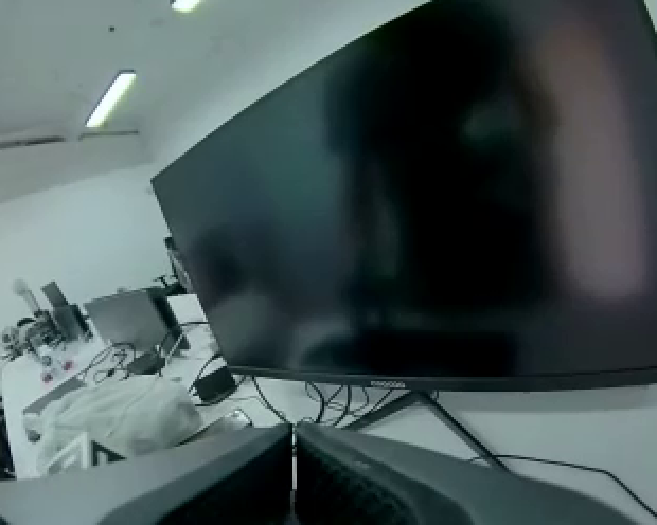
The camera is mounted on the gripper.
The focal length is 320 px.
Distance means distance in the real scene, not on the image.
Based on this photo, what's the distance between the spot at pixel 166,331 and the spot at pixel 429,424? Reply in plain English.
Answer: Somewhere around 0.789 meters.
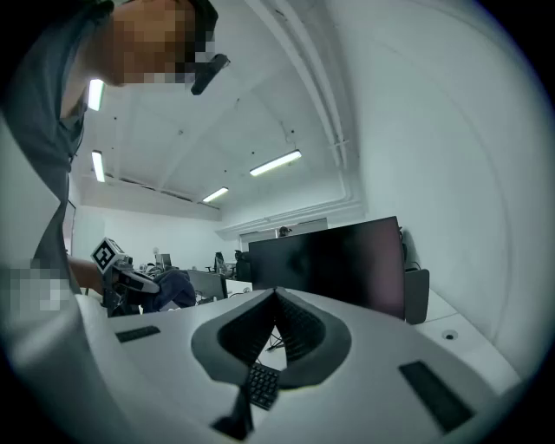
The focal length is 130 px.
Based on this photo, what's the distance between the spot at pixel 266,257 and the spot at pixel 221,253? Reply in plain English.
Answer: Somewhere around 4.578 meters.
